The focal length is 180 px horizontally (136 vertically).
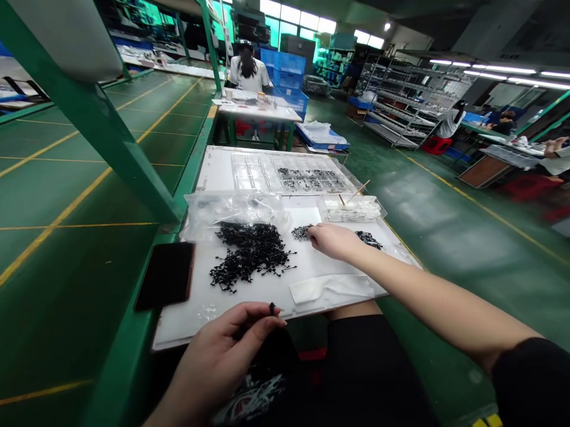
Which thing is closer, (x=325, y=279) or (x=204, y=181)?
(x=325, y=279)

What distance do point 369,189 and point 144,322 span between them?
7.574 ft

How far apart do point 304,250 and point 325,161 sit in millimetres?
701

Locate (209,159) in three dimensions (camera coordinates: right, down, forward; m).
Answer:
(-0.296, -0.292, 0.814)

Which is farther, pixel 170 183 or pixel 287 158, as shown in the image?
pixel 287 158

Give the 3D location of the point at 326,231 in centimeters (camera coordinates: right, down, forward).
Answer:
(8.7, 4.8, 36.7)

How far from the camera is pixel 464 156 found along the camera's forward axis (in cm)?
335.7

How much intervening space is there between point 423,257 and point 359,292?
1511 mm

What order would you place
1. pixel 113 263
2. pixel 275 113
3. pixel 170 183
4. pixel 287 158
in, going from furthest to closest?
1. pixel 275 113
2. pixel 287 158
3. pixel 170 183
4. pixel 113 263

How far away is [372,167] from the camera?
2.653 metres

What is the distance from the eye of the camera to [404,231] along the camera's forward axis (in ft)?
5.456

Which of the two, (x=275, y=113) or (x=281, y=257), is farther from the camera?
(x=275, y=113)

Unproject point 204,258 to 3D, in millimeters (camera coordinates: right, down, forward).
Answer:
(-172, 132, 443)

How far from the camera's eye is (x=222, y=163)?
2.611 ft

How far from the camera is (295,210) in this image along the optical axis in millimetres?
609

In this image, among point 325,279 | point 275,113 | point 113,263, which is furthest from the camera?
point 275,113

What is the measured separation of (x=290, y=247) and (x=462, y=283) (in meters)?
1.846

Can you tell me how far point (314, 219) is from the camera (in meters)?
0.586

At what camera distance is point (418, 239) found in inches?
64.42

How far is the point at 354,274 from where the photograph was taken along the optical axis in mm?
428

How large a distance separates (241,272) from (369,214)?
43.0cm

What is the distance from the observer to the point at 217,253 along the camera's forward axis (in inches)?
17.93

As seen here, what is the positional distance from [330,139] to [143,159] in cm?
153.5
